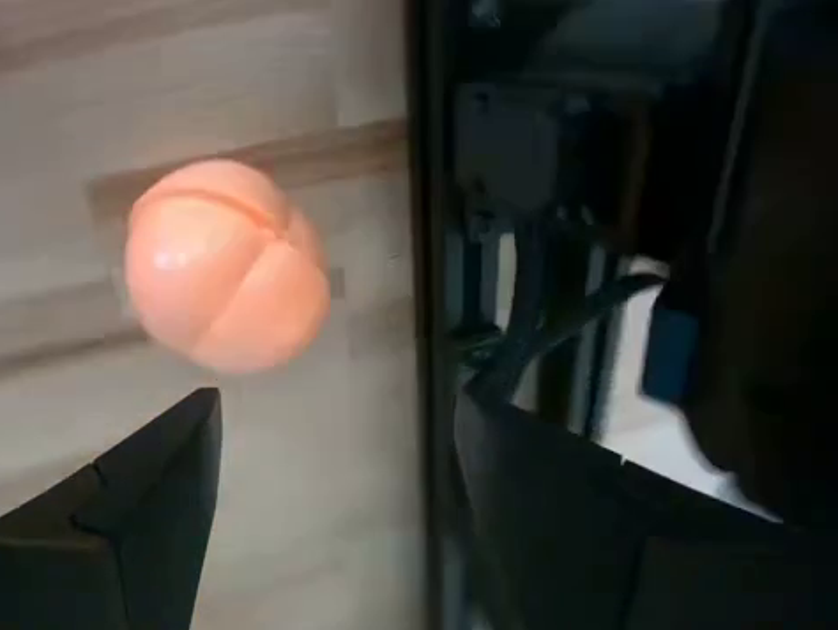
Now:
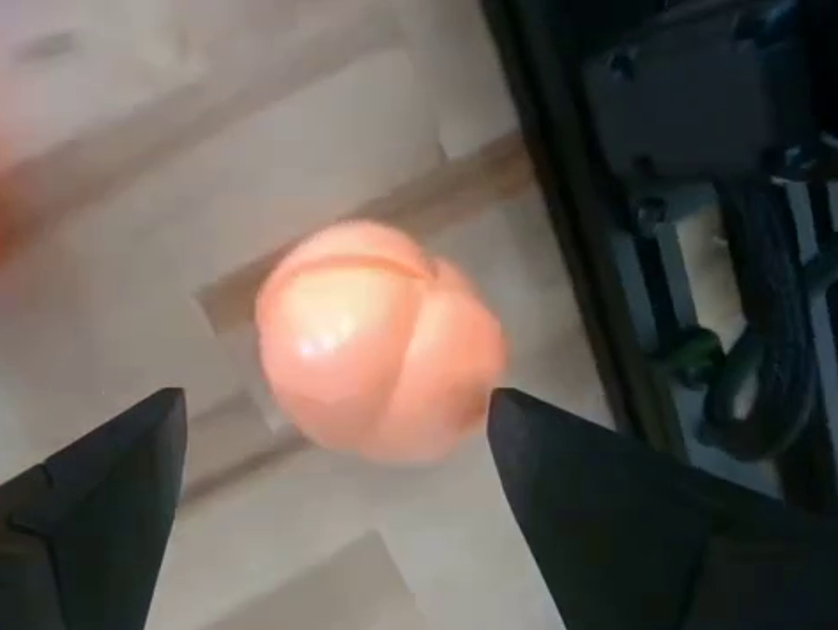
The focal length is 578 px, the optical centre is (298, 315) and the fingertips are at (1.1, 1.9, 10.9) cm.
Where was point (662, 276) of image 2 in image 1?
[477, 275]
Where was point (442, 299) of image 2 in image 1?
[284, 250]
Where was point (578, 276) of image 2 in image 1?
[419, 256]
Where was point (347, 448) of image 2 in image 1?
[178, 347]
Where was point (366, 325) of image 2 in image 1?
[214, 254]
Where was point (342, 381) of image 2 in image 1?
[184, 294]
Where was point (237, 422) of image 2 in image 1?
[97, 304]
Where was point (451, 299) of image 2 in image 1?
[291, 252]
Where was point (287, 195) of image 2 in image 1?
[184, 117]
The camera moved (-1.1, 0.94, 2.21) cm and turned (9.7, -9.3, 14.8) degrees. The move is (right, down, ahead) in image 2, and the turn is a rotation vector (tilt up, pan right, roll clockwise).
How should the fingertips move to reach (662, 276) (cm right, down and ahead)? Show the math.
In image 1: (477, 275)
Lens distortion: small
With the camera's turn undone = (477, 275) rotated by (-9.7, 9.3, -14.8) degrees = (580, 313)
Parallax in x = 580 − 662 = -82 px
Pixels from centre = 580 − 298 = 282 px
Depth = (focal length × move right − pixels from centre × move ahead) ÷ parallax = (578 × (-1.1) − 282 × 2.21) ÷ (-82) = (-635.8 − 623.22) ÷ (-82) = -1259.02 ÷ (-82) = 15.4 cm
Right of the camera = (x − centre x) × depth ÷ focal length = (662 − 298) × 15.4 ÷ 578 = 9.7 cm
Down from the camera = (y − centre y) × depth ÷ focal length = (276 − 315) × 15.4 ÷ 578 = -1.0 cm
From the fingertips = (right, down, depth) − fingertips = (9.7, -1.0, 15.4) − (1.1, 1.9, 10.9) = (8.6, -2.9, 4.5) cm
Between the fingers? no
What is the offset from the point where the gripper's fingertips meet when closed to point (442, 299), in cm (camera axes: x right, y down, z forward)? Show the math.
In image 1: (284, 250)
Lens distortion: small
With the camera's turn undone = (284, 250) rotated by (-9.7, 9.3, -14.8) degrees = (374, 341)
Parallax in x = 374 − 442 = -68 px
Pixels from centre = 374 − 298 = 76 px
Depth = (focal length × move right − pixels from centre × move ahead) ÷ parallax = (578 × (-1.1) − 76 × 2.21) ÷ (-68) = (-635.8 − 167.96) ÷ (-68) = -803.76 ÷ (-68) = 11.8 cm
Right of the camera = (x − centre x) × depth ÷ focal length = (442 − 298) × 11.8 ÷ 578 = 2.9 cm
Down from the camera = (y − centre y) × depth ÷ focal length = (299 − 315) × 11.8 ÷ 578 = -0.3 cm
From the fingertips = (right, down, depth) − fingertips = (2.9, -0.3, 11.8) − (1.1, 1.9, 10.9) = (1.8, -2.2, 0.9) cm
Between the fingers? no
